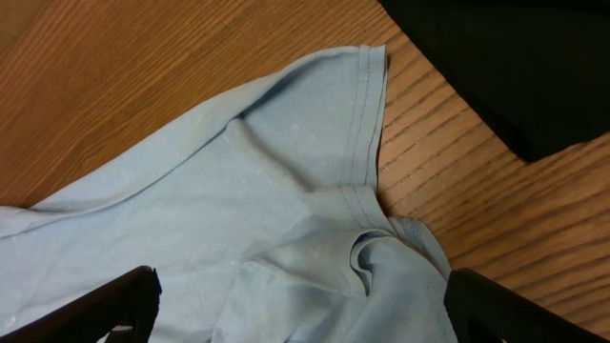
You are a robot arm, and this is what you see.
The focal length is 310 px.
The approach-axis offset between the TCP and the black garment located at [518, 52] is 0.103 metres.
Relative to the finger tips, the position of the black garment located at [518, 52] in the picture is higher.
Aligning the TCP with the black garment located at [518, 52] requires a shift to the right.
